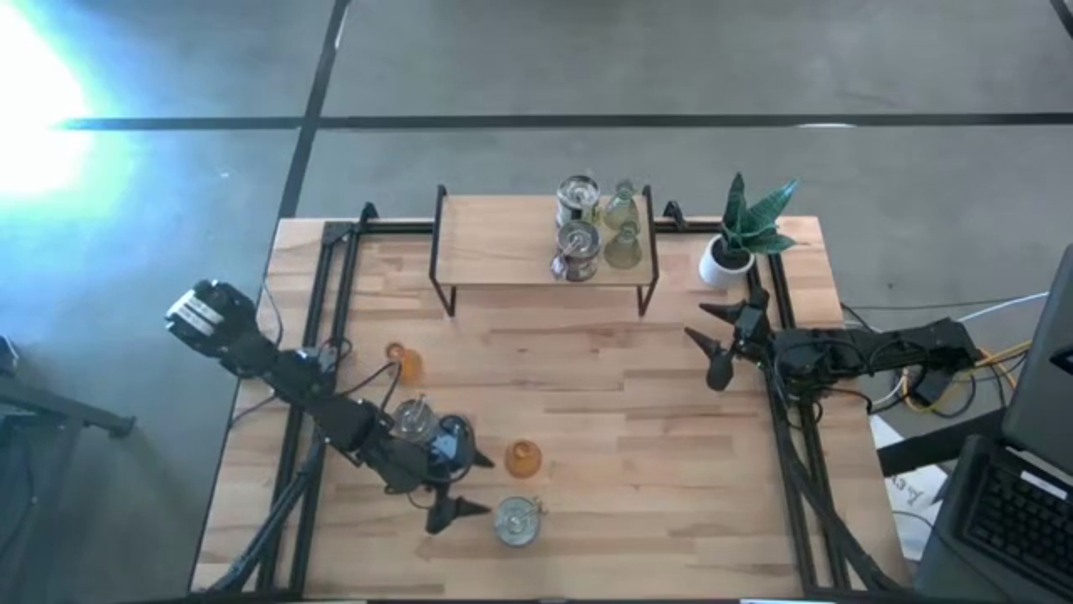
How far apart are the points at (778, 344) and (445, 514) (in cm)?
58.0
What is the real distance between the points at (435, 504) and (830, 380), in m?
0.671
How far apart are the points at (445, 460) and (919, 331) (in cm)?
77.1
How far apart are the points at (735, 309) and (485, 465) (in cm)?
50.0
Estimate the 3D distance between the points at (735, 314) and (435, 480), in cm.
56.8
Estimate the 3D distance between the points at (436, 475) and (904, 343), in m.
0.756
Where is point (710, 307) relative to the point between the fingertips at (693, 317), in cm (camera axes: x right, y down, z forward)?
2.7, -1.8, -0.8
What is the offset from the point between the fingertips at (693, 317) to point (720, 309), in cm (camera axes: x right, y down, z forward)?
4.2, -1.5, -1.8
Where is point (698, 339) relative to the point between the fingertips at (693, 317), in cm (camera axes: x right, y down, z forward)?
-0.1, 3.7, -3.2
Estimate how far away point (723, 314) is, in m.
0.945
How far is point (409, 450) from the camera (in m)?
0.717
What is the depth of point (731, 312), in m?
0.927
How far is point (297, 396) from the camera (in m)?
0.716
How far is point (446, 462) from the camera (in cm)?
77.0
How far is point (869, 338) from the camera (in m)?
0.841
